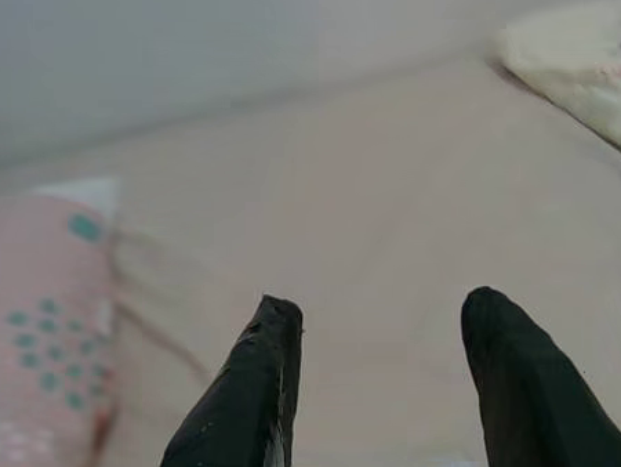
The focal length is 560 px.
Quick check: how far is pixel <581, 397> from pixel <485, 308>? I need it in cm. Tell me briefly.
distance from pixel <581, 397> to pixel <485, 308> is roughly 2.8 cm

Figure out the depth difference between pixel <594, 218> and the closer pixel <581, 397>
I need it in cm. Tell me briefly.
Depth-wise, pixel <594, 218> exceeds pixel <581, 397> by 58.5 cm.

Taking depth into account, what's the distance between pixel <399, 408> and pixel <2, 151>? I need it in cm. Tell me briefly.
The Euclidean distance from pixel <399, 408> to pixel <2, 151> measures 74.4 cm.

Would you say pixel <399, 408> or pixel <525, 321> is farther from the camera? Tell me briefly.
Of pixel <399, 408> and pixel <525, 321>, the more remote from the camera is pixel <399, 408>.

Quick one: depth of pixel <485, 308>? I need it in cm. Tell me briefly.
From the viewpoint of this photo, pixel <485, 308> is 9.8 cm away.

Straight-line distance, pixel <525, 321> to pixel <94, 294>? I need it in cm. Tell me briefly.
The distance from pixel <525, 321> to pixel <94, 294> is 52.2 cm.

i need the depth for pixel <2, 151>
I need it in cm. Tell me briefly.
Pixel <2, 151> has a depth from the camera of 89.5 cm.

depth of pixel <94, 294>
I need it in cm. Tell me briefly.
The estimated depth of pixel <94, 294> from the camera is 54.9 cm.

